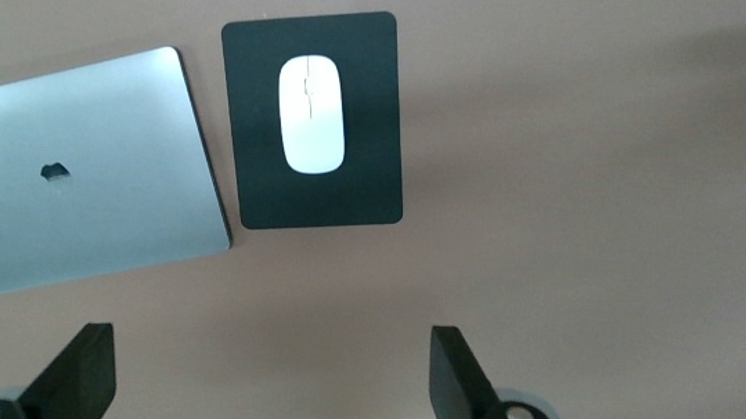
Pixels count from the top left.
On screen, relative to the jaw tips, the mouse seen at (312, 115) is higher.
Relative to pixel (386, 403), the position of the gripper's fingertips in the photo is higher.
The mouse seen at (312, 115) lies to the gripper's right.
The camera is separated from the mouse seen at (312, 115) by 51.7cm.
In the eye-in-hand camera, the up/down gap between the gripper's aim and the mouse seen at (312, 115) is 5.1cm up.
